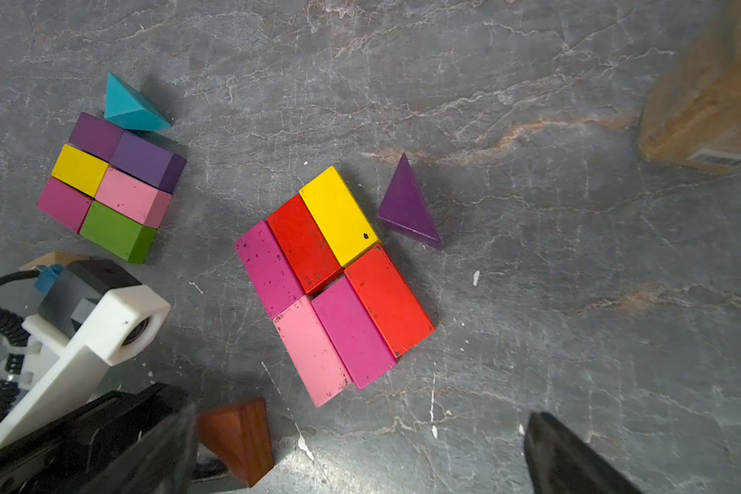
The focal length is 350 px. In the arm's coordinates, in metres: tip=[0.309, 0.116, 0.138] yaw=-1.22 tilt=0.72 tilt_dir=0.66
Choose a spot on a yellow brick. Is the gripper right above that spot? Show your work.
Yellow brick: at (341, 221)
Where the gripper would land: (417, 366)
Gap right in the picture ≈ -0.047 m
Gap up in the picture ≈ 0.086 m
Picture right, in the arm's axes = (cos(yaw), sin(yaw)) = (cos(-1.22), sin(-1.22)) = (0.344, -0.939)
Picture up, in the arm's axes = (-sin(yaw), cos(yaw)) = (0.939, 0.344)
Move = gap right × picture right + gap up × picture up = -0.047 × (0.344, -0.939) + 0.086 × (0.939, 0.344) = (0.065, 0.074) m
Goal = tip + move = (0.309, 0.116) + (0.065, 0.074) = (0.374, 0.190) m
Length of the move = √(0.065² + 0.074²) = 0.098 m
Lined up (within 0.02 m)? 0.098 ≥ 0.02, so no
